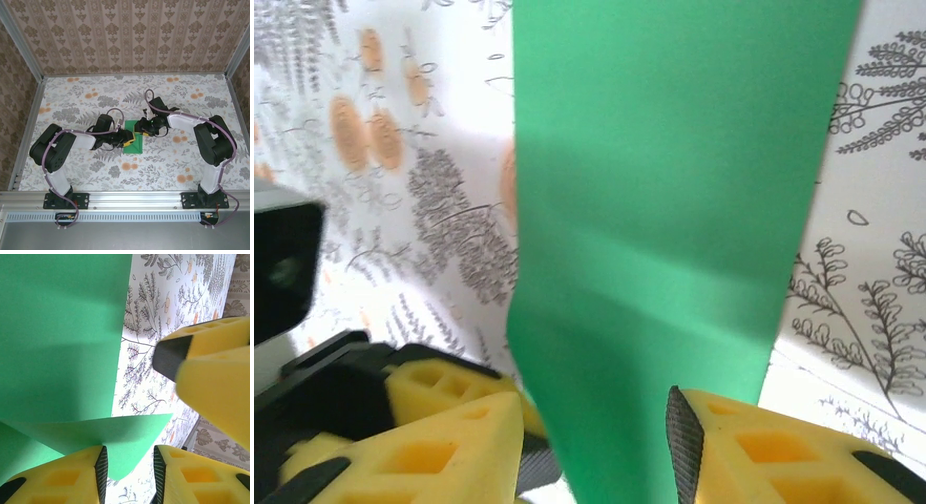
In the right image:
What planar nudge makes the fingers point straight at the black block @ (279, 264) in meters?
left: 0.090; up: 0.020
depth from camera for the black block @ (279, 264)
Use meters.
0.115
